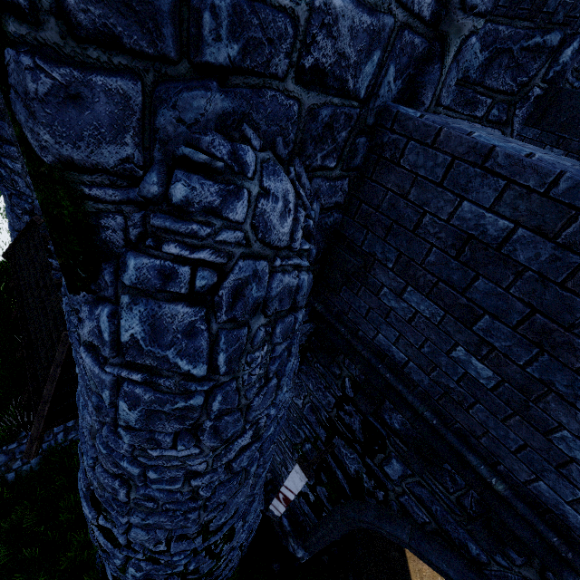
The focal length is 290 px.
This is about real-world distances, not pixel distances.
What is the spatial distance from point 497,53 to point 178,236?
239 inches

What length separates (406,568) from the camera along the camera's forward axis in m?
9.22

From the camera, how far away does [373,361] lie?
143 inches

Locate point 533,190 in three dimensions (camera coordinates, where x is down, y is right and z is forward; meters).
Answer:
(-0.72, 1.76, 2.10)

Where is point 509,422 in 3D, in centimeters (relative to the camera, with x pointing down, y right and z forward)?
(121, 200, 263)

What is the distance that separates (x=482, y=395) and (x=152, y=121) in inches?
137

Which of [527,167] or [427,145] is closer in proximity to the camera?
[527,167]

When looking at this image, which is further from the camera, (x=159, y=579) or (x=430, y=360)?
(x=159, y=579)

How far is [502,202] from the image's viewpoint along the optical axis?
2.26 m

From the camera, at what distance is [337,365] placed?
5.06 m

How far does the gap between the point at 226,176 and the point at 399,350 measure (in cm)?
265

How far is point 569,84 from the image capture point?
5.25 metres

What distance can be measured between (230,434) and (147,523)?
2177 mm

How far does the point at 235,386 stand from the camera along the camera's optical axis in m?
2.61

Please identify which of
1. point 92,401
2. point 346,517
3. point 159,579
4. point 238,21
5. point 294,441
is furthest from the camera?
point 294,441

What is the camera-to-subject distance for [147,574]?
15.2 ft

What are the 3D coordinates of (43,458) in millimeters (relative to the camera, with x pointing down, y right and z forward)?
(5163, -7584, 8906)

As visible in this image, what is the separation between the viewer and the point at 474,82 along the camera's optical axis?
200 inches

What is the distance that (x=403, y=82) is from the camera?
109 inches

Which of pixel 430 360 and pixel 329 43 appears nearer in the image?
pixel 329 43

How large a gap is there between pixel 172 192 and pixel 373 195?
2.10 metres

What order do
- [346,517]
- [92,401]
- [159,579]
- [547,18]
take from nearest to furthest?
[92,401] → [547,18] → [159,579] → [346,517]

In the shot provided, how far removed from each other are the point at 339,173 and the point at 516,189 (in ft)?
4.98
